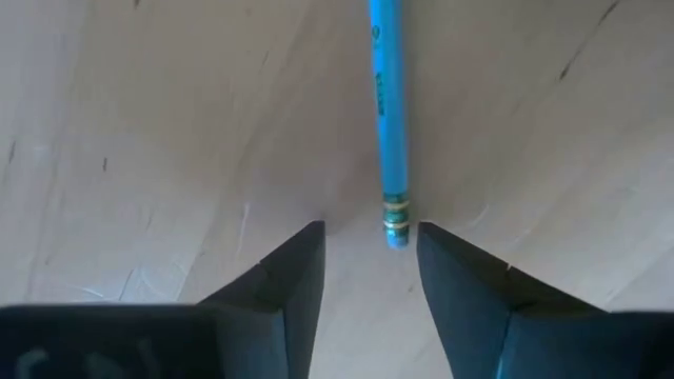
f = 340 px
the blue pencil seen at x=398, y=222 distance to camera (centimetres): 10
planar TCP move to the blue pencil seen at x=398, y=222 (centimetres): 1 right, 1 up
